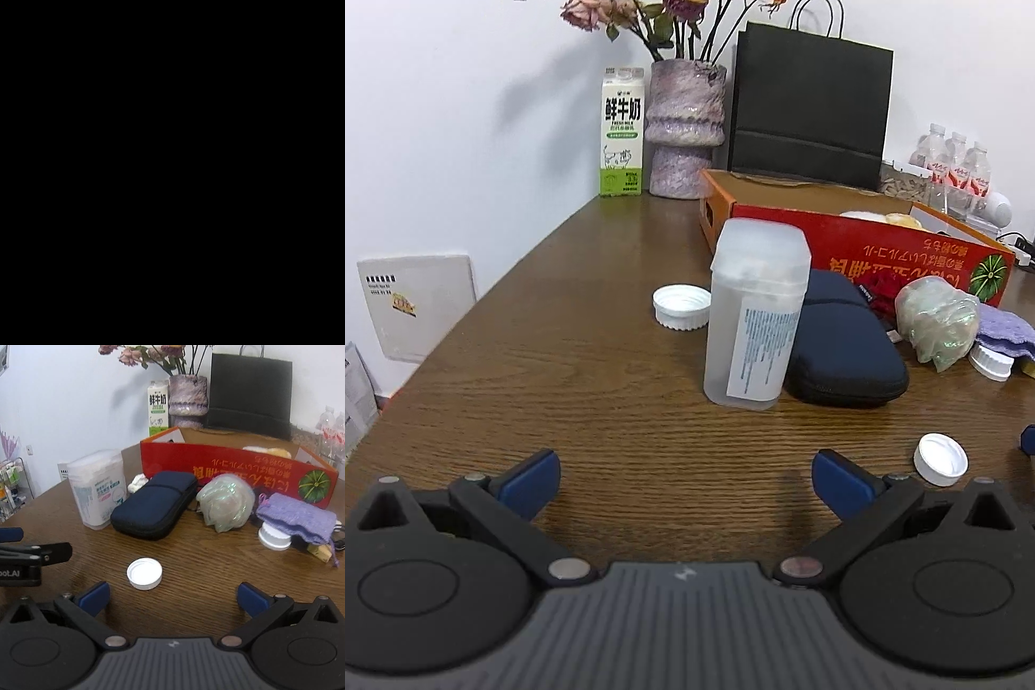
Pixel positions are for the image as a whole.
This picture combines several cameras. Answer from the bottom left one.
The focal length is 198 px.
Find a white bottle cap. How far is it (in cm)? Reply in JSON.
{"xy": [144, 573], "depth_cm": 16.6}
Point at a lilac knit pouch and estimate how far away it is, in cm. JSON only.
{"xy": [297, 517], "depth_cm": 18.9}
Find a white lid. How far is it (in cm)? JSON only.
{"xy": [275, 537], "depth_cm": 19.1}
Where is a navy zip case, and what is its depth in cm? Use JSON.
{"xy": [154, 505], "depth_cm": 21.8}
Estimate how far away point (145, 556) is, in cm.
19.4
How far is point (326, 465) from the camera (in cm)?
25.8
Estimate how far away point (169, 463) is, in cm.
30.0
